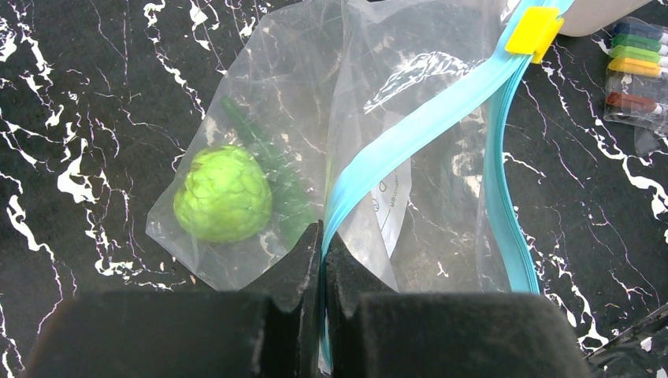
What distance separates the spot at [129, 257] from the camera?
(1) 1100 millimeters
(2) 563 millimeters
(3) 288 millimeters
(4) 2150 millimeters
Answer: 3
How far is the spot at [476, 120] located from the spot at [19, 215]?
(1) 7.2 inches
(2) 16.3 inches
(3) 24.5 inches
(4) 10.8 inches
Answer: 2
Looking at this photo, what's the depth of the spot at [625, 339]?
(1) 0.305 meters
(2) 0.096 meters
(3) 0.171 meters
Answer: 1
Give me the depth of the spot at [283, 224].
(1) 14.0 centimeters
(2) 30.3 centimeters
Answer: 2
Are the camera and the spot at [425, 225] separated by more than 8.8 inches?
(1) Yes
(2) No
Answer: 1
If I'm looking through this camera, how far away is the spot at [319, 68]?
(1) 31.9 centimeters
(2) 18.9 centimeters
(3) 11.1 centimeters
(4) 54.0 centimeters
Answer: 1
